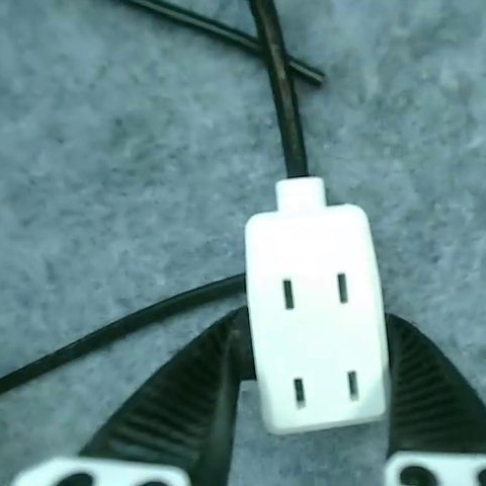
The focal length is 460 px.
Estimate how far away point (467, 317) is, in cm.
14.3
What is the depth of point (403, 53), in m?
0.125
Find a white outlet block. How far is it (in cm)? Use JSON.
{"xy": [312, 263], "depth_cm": 11.1}
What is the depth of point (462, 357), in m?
0.148
